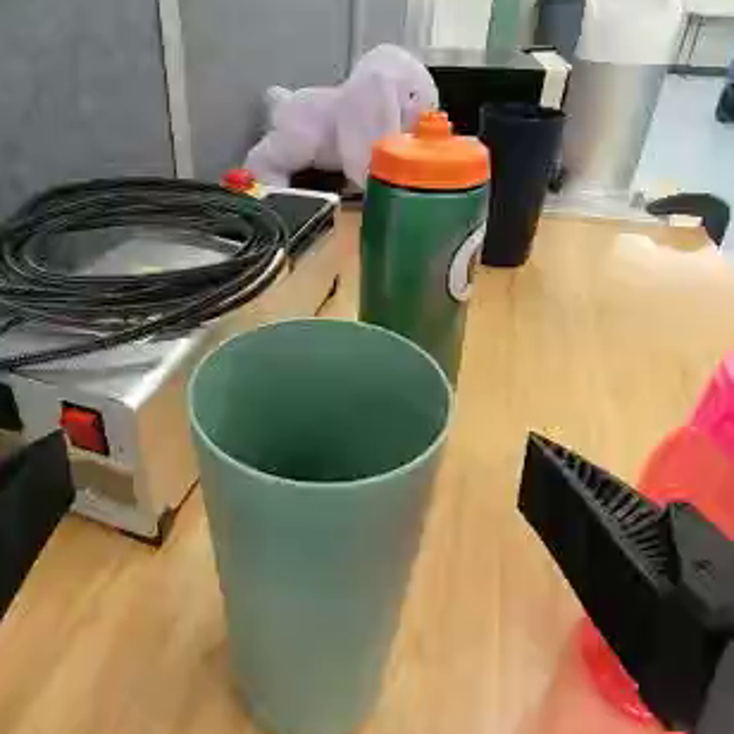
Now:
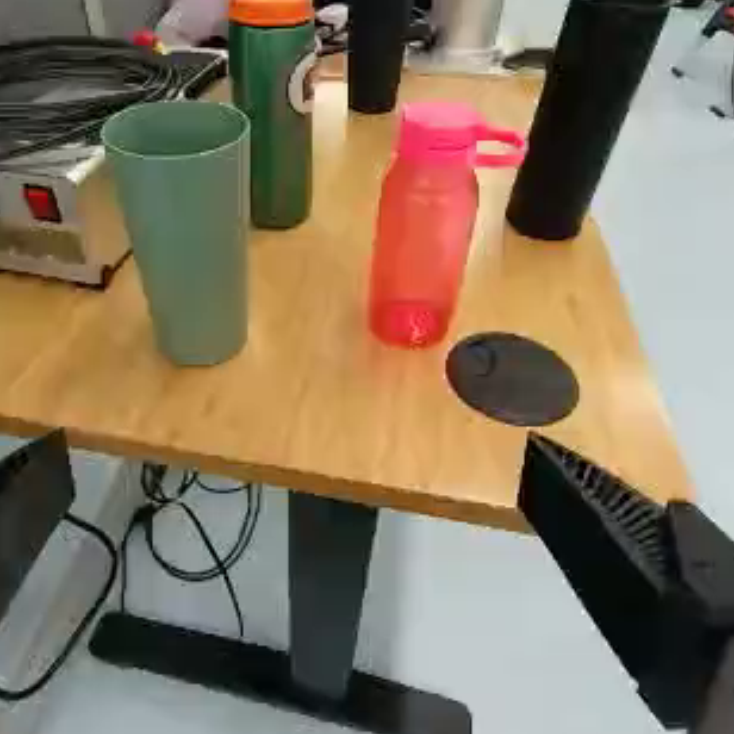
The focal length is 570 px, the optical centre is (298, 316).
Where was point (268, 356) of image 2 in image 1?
[420, 718]
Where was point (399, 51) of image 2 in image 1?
[539, 197]
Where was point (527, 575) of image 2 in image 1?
out of view
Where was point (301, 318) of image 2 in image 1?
[467, 636]
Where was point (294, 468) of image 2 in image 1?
out of view
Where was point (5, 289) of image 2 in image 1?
hidden
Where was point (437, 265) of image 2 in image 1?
out of view
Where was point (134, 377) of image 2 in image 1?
out of view
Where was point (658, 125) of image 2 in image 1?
out of view
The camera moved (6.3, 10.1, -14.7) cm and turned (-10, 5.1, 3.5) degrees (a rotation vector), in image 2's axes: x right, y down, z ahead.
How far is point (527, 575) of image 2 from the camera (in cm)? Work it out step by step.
Match in image 1: out of view, so can't triangulate
Estimated depth ≈ 97.7 cm
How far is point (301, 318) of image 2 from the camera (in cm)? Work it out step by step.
Match in image 1: (467, 636)
Lens distortion: small
Corrected for the turn = (467, 636) rotated by (10, -5.1, -3.5) degrees = (417, 502)
Disparity in y = 502 − 318 = 184 px
Pixels from centre = 502 − 316 = 186 px
Depth = (focal length × move down − pixels from centre × move ahead) ÷ disparity = (570 × 10.1 − 186 × (-14.7)) ÷ 184 = (5757 − (-2734.2)) ÷ 184 = 8491.2 ÷ 184 = 46.1 cm
